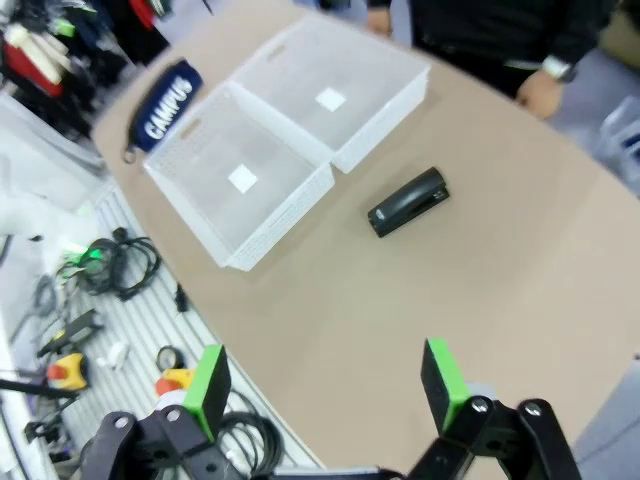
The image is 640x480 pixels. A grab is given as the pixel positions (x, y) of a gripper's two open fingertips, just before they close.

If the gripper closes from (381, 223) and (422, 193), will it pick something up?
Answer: No

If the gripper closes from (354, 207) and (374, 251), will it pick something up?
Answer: No

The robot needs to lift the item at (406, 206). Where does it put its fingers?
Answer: [[397, 182], [423, 224]]

